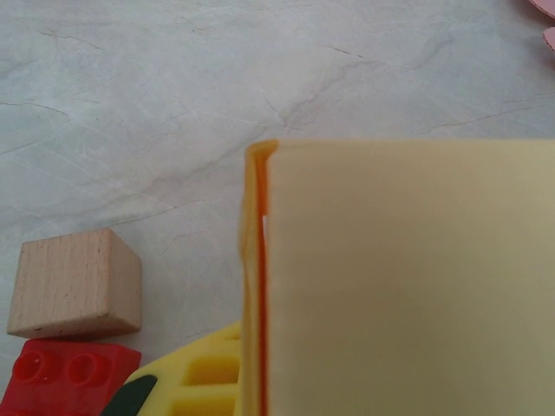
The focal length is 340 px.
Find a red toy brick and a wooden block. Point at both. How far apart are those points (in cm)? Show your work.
Red toy brick: pixel (61, 379), depth ≈ 10.0 cm
Wooden block: pixel (78, 281), depth ≈ 10.5 cm
Difference in the image plane ≈ 2.8 cm
Depth difference = 10.5 - 10.0 = 0.5 cm
Straight-line distance = sqrt(difference in the image plane^2 + depth difference^2) = sqrt(2.8^2 + 0.5^2) = 2.8 cm
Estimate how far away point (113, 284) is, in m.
0.109
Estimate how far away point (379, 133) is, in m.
0.171
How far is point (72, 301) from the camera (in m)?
0.102
